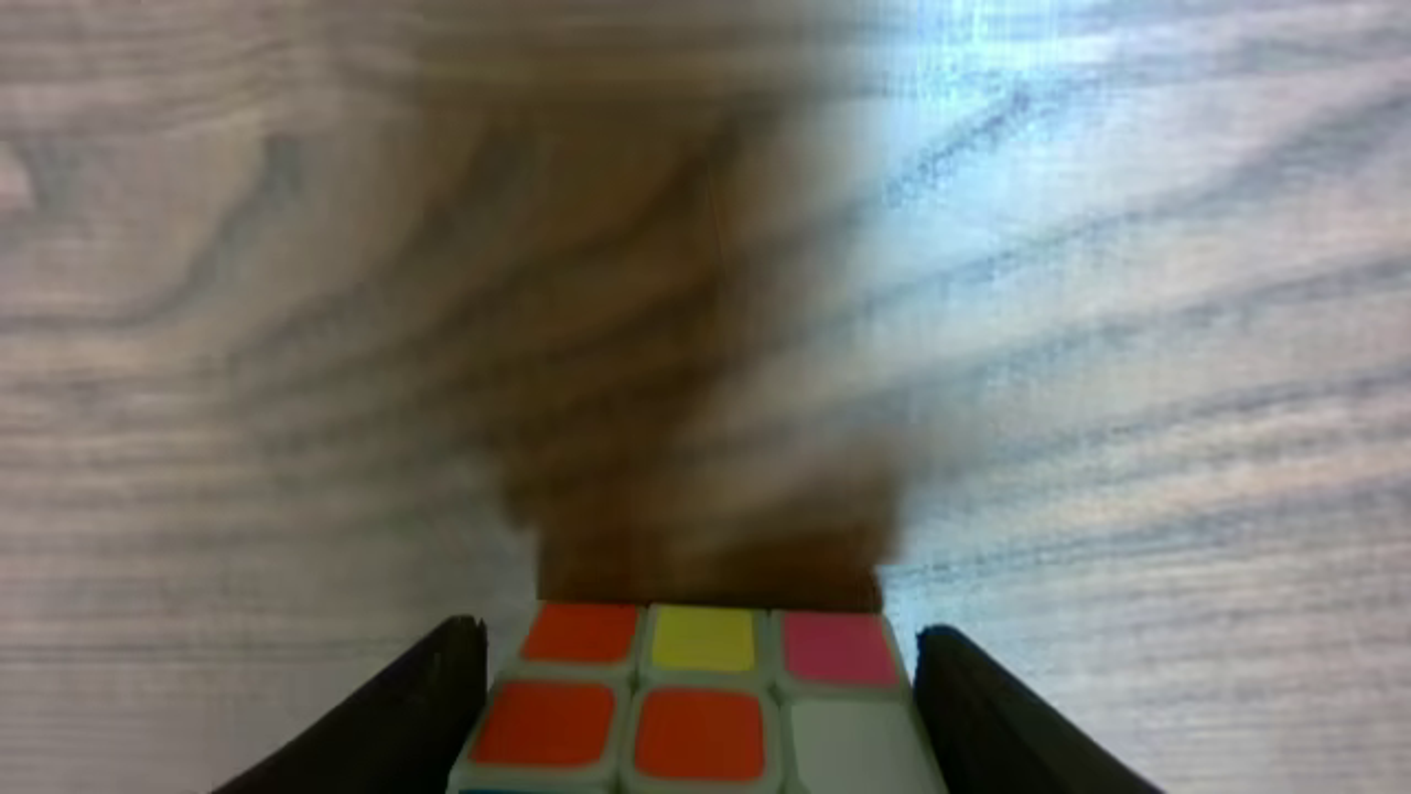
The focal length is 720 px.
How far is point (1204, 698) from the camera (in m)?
0.117
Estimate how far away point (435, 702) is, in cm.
7.0
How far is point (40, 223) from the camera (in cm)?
10.3
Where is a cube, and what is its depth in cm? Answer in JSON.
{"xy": [702, 728], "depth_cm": 7.9}
